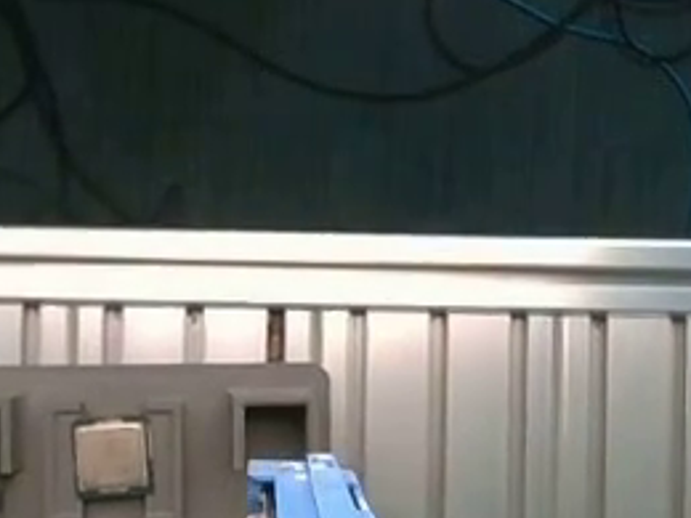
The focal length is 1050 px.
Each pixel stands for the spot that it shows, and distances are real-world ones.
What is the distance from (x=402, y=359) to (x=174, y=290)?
0.384ft

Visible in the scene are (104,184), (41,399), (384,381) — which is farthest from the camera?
(104,184)

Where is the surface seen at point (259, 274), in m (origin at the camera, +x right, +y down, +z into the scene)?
(-0.043, 0.008, 0.516)

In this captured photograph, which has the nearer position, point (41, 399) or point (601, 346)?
point (41, 399)

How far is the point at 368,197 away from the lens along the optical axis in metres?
1.384

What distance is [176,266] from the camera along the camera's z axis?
0.511 m

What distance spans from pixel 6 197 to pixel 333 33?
472 mm

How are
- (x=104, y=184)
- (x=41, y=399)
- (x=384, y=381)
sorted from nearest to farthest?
(x=41, y=399), (x=384, y=381), (x=104, y=184)

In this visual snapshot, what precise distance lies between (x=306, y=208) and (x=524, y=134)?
11.87 inches

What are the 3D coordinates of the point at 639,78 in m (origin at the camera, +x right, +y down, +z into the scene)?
(0.381, -0.234, 1.438)

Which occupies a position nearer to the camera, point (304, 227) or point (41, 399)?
point (41, 399)

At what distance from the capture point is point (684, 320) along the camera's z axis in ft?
1.768

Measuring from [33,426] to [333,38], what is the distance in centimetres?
98.8

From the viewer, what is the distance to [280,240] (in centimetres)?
51.7

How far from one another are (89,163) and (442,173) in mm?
457

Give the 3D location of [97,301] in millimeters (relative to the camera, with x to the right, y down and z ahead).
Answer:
(-121, 21, 505)

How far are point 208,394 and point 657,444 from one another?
0.224 meters

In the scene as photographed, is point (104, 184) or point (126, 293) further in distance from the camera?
point (104, 184)

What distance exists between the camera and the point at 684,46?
1.447 m

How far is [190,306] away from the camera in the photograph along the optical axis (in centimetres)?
51.1

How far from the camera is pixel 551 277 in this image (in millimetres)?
532

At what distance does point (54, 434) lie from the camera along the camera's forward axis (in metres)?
0.481

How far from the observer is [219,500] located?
1.621 ft
